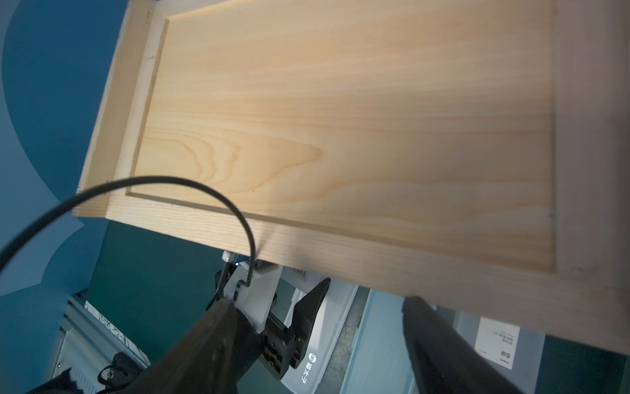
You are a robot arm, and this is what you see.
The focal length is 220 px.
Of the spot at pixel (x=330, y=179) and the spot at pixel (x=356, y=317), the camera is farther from the spot at pixel (x=356, y=317).
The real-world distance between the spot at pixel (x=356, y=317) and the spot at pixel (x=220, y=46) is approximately 33 cm.
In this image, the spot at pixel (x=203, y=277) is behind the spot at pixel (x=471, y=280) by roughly 32 cm.
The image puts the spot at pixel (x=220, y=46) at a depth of 18 cm.
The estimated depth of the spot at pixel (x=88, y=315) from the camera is 51 cm.
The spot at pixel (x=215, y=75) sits 18 cm from the camera.
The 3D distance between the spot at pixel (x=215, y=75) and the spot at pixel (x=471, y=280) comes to 21 cm.
